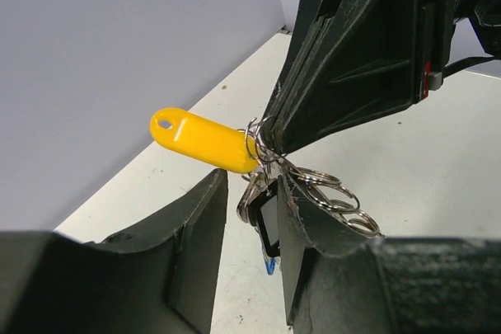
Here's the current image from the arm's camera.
Question: Is the yellow key near (182, 132) less than 8 cm from the gripper's fingertips?
A. No
B. Yes
Answer: B.

